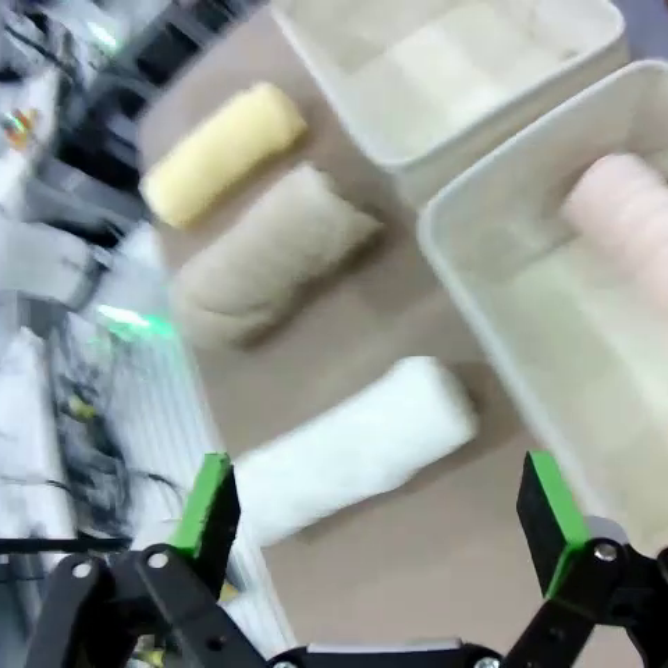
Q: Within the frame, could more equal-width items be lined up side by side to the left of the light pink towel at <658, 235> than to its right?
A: yes
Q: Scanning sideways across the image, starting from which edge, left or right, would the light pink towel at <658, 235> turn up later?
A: left
